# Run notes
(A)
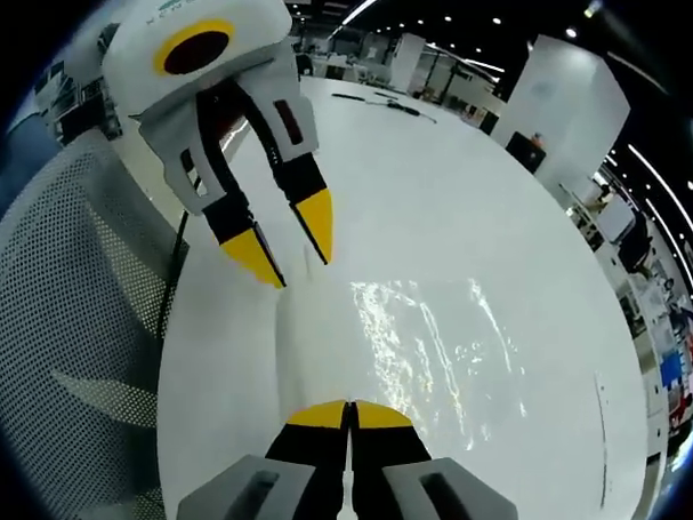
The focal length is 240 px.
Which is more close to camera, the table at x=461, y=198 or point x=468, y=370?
point x=468, y=370

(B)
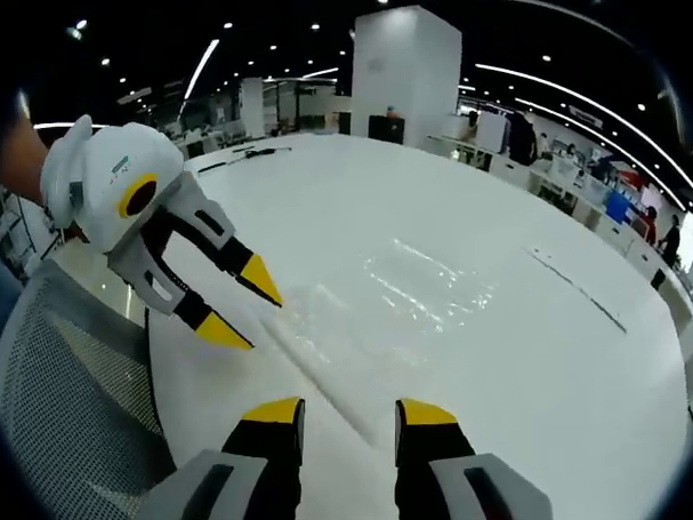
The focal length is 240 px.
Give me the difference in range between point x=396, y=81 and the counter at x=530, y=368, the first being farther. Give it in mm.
around 1717 mm

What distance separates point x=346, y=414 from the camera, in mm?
around 159 mm

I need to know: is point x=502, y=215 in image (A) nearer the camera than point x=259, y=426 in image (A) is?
no

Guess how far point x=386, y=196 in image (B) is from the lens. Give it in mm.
around 522 mm

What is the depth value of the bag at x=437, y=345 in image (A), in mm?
around 201 mm

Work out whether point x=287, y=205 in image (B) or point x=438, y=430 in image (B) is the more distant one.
point x=287, y=205 in image (B)

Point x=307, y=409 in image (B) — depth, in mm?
around 160 mm

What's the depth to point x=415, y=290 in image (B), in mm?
around 275 mm

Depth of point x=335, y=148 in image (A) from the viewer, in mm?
around 414 mm

